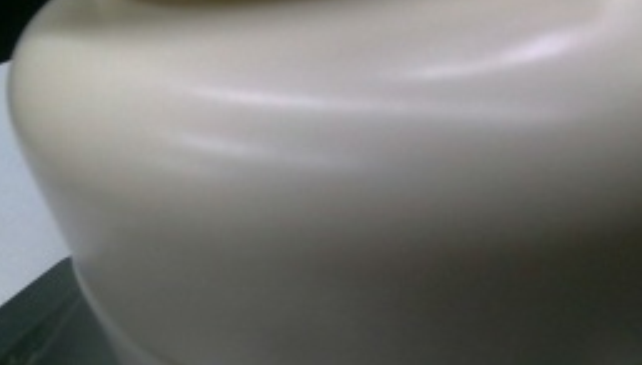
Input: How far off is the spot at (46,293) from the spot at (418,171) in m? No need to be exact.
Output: Close to 0.05 m.
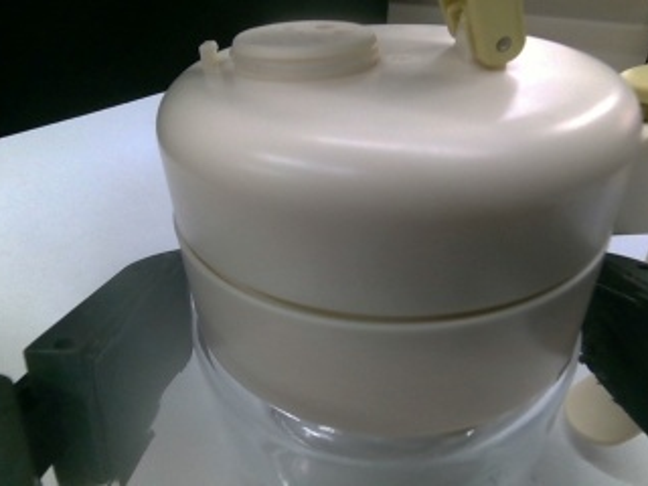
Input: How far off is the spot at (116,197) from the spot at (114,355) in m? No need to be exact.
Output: Close to 0.24 m.
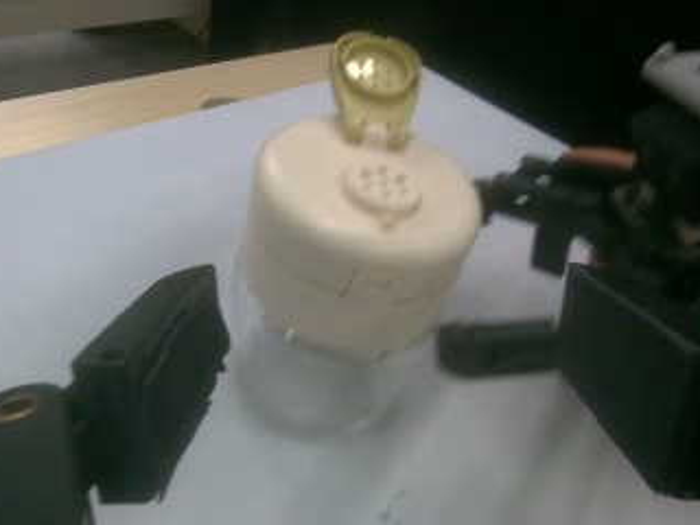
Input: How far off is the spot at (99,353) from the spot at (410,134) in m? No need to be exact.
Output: Close to 0.14 m.
